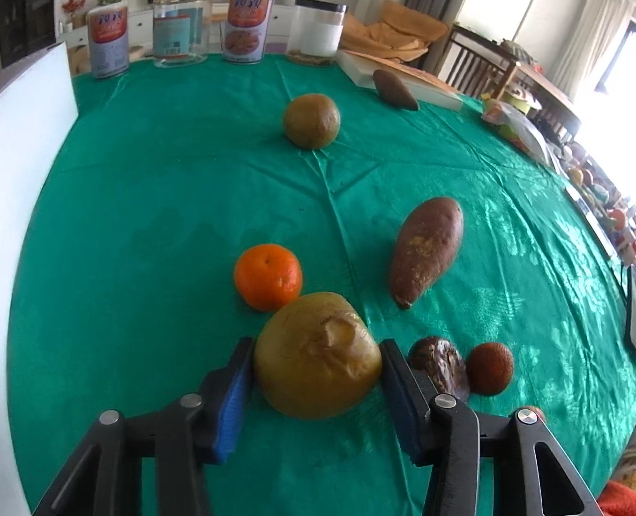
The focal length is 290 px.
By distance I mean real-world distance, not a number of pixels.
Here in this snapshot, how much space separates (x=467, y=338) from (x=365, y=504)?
0.12m

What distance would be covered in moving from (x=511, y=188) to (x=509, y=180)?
2.2 cm

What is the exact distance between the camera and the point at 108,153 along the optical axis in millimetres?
189

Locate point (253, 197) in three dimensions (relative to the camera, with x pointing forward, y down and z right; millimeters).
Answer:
(190, -41, -44)

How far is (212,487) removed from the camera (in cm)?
8.9

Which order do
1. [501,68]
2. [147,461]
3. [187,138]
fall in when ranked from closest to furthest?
[147,461] → [187,138] → [501,68]

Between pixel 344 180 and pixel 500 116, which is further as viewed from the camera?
pixel 500 116

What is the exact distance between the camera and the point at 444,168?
0.911 feet

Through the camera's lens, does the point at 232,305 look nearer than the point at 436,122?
Yes

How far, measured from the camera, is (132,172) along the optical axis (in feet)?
0.60

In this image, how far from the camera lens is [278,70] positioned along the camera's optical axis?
0.35 meters

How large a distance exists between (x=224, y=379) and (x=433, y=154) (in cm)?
30.2

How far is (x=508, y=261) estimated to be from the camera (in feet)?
0.71

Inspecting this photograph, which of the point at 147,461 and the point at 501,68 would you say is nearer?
the point at 147,461

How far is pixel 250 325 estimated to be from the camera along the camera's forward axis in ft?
0.46

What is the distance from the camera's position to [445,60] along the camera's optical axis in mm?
1781

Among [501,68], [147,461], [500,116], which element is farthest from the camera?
[501,68]

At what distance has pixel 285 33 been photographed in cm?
199.3

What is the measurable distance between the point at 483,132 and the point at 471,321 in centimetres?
39.5

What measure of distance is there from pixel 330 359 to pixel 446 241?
108mm

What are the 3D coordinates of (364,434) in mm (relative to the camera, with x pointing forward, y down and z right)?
(118, 84, 23)

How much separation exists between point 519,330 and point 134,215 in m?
0.29

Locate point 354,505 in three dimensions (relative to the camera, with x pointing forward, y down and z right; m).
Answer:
(0.095, 0.113, 0.017)
